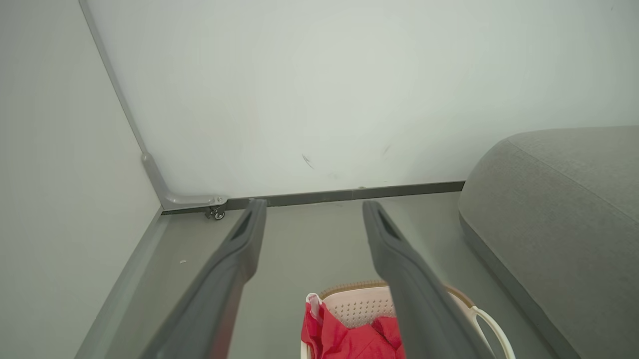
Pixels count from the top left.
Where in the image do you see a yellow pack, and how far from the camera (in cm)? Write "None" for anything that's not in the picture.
None
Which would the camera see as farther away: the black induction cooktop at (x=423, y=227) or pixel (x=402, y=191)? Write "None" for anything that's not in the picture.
None
